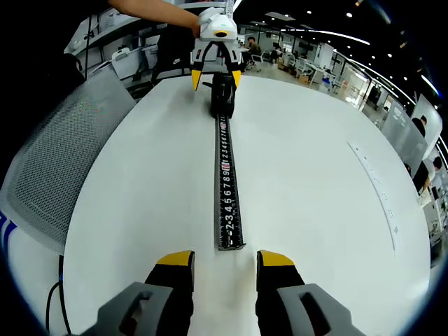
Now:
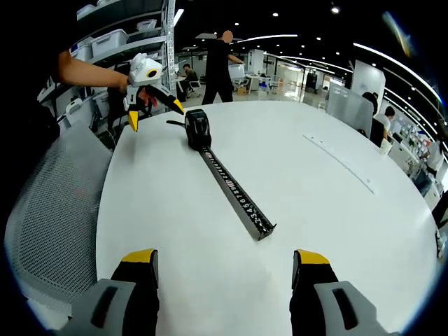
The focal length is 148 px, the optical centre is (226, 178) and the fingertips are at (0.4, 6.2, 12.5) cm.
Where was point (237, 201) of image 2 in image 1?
[220, 191]
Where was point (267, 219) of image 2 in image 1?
[242, 231]
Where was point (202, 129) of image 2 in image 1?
[223, 95]
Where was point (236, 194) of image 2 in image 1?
[224, 181]
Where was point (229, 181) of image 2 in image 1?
[227, 163]
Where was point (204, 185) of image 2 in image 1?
[198, 159]
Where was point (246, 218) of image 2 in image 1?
[217, 217]
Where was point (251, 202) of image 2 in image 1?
[236, 199]
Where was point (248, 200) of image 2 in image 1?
[234, 195]
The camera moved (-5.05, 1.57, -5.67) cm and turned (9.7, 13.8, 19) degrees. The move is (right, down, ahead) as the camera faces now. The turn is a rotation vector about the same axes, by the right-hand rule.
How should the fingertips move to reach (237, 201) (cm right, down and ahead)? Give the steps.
Same point in image 1: (220, 191)
Lens distortion: small
With the camera's turn undone = (220, 191) rotated by (-9.7, -13.8, -19) degrees = (192, 225)
Shift in x = 192 - 237 = -45 px
Pixels from centre = 192 - 226 = -34 px
Depth = (focal length * move right - pixels from centre * move ahead) / shift = (148 * (-5.05) - (-34) * (-5.67)) / (-45) = (-747.4 - 192.78) / (-45) = -940.18 / (-45) = 20.9 cm
Right of the camera = (x - centre x) * depth / focal length = (237 - 226) * 20.9 / 148 = 1.6 cm
Down from the camera = (y - centre y) * depth / focal length = (201 - 178) * 20.9 / 148 = 3.2 cm
From the fingertips = (right, down, depth) - fingertips = (1.6, 3.2, 20.9) - (0.4, 6.2, 12.5) = (1.2, -3.0, 8.4) cm
Between the fingers? no
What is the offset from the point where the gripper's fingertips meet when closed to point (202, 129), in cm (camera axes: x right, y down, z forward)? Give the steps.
Same point in image 1: (223, 95)
Lens distortion: significant, but it mostly cancels in the depth
With the camera's turn undone = (223, 95) rotated by (-9.7, -13.8, -19) degrees = (166, 133)
Shift in x = 166 - 202 = -36 px
Pixels from centre = 166 - 226 = -60 px
Depth = (focal length * move right - pixels from centre * move ahead) / shift = (148 * (-5.05) - (-60) * (-5.67)) / (-36) = (-747.4 - 340.2) / (-36) = -1087.6 / (-36) = 30.2 cm
Right of the camera ~ -5.0 cm
Down from the camera ~ -10.4 cm
From the fingertips = (right, down, depth) - fingertips = (-5.0, -10.4, 30.2) - (0.4, 6.2, 12.5) = (-5.4, -16.6, 17.7) cm
Between the fingers? no
